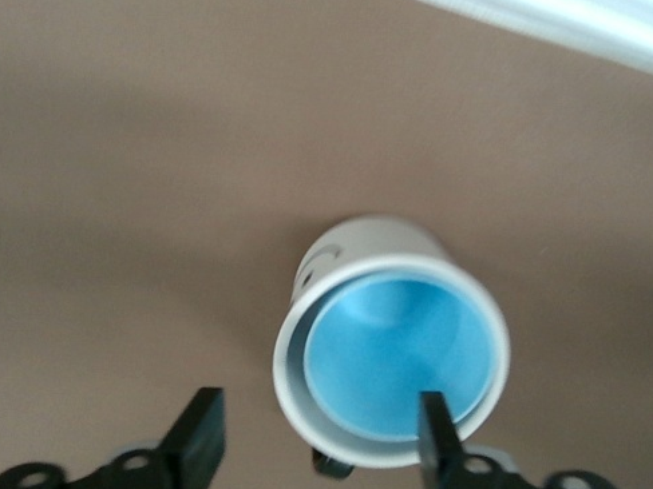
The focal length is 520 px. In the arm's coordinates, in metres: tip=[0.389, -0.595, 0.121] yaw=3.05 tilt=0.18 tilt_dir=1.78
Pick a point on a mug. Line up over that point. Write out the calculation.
Mug: pixel (349, 246)
Spot straight below the gripper: (321, 354)
Offset right in the image: about 0.013 m
Offset up in the image: about 0.039 m
Image right, in the arm's axes = (cos(yaw), sin(yaw)) = (cos(3.05), sin(3.05)) = (-0.996, 0.091)
Image up, in the arm's axes = (-sin(yaw), cos(yaw)) = (-0.091, -0.996)
Move = offset right * image right + offset up * image up = 0.013 * (-0.996, 0.091) + 0.039 * (-0.091, -0.996) = (-0.016, -0.038) m
New position = tip + move = (0.389, -0.595) + (-0.016, -0.038) = (0.373, -0.633) m
Length of the move = sqrt((-0.016)^2 + (-0.038)^2) = 0.041 m
Lined up to begin with (within 0.02 m)? 0.041 >= 0.02, so no
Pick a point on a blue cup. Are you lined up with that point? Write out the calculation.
Blue cup: pixel (388, 362)
Spot straight below the gripper: (321, 354)
Offset right in the image: about 0.031 m
Offset up in the image: about -0.019 m
Image right, in the arm's axes = (cos(yaw), sin(yaw)) = (cos(3.05), sin(3.05)) = (-0.996, 0.091)
Image up, in the arm's axes = (-sin(yaw), cos(yaw)) = (-0.091, -0.996)
Move = offset right * image right + offset up * image up = 0.031 * (-0.996, 0.091) + (-0.019) * (-0.091, -0.996) = (-0.029, 0.022) m
New position = tip + move = (0.389, -0.595) + (-0.029, 0.022) = (0.360, -0.573) m
Length of the move = sqrt((-0.029)^2 + 0.022^2) = 0.036 m
Lined up (within 0.02 m)? 0.036 >= 0.02, so no
